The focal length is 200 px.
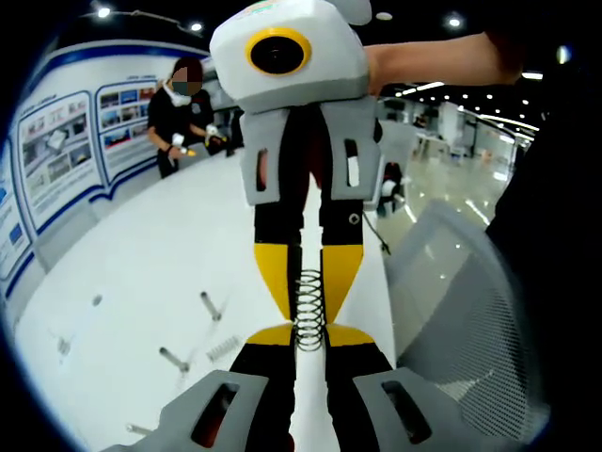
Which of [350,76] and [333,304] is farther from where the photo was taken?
[333,304]

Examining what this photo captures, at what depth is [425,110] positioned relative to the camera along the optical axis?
415.6cm

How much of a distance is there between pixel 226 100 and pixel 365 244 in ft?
9.202

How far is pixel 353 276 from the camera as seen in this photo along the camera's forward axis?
96 mm

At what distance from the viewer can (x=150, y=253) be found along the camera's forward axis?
40.2 cm

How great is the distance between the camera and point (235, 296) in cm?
31.0

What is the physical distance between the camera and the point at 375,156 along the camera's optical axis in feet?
0.304

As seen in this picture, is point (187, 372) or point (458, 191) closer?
point (187, 372)

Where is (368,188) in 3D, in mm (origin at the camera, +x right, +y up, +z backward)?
(31, 21, -93)

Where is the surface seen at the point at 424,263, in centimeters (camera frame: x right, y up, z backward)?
(20.4, -5.5, -29.3)

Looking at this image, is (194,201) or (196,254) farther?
(194,201)

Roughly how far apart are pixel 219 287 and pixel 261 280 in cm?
7.8

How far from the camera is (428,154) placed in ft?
13.734

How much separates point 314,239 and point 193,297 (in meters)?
0.279

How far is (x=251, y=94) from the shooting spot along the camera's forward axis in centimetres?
8.4

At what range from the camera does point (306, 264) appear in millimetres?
376

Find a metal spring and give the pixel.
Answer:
(309,312)
